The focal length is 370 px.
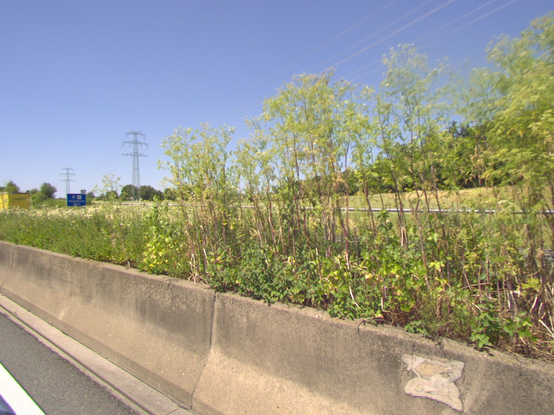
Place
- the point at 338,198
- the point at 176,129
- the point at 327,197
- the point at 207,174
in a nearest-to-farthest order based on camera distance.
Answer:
the point at 338,198, the point at 327,197, the point at 207,174, the point at 176,129

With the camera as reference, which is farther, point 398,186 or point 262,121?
point 262,121

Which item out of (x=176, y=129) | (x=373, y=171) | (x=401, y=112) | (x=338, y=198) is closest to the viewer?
(x=401, y=112)

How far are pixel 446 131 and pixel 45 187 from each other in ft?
301

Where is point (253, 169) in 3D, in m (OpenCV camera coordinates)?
(-0.21, -0.34, 3.38)

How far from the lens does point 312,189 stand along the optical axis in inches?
121

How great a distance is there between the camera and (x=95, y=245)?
198 inches

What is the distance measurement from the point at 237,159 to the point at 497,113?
83.9 inches

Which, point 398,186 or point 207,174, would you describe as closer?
point 398,186

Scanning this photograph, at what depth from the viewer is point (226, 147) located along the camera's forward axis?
3.30 meters

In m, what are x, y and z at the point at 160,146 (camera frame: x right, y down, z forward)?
(-1.13, -0.58, 3.61)

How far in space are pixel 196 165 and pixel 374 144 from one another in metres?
1.70

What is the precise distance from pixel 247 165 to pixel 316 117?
820mm

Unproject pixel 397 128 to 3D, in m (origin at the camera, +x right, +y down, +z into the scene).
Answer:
(0.73, -0.46, 2.24)

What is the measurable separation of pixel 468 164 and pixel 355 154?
729mm

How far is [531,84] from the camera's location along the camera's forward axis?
2.09 meters

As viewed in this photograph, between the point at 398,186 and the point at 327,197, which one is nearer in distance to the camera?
the point at 398,186

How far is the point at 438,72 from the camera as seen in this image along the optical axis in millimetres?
2159

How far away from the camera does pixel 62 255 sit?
17.5 feet

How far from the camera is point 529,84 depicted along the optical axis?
2262 mm

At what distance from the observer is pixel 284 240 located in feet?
12.4

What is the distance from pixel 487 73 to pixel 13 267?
7791mm

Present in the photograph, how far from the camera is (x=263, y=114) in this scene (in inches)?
141
